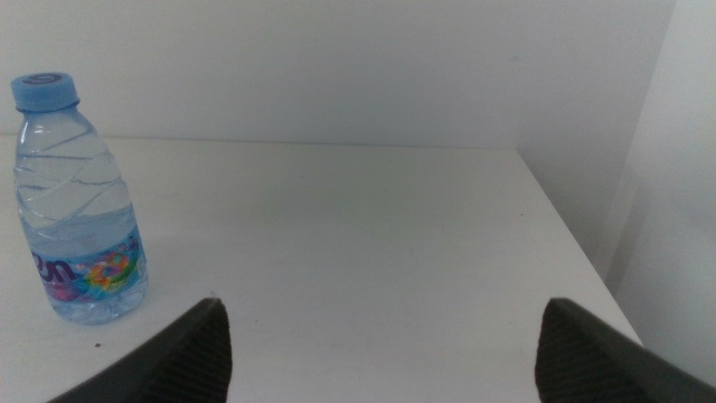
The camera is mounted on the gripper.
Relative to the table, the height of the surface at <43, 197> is 10.1 cm.
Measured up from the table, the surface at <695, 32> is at 16.2 cm.
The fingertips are 16.3 cm off the table.
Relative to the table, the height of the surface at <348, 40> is 13.2 cm.
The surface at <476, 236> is 0.0 cm above the table.
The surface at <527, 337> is 0.0 cm above the table.
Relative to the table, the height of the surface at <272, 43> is 12.7 cm.
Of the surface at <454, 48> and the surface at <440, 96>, the surface at <440, 96> is lower.
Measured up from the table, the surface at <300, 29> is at 14.3 cm.
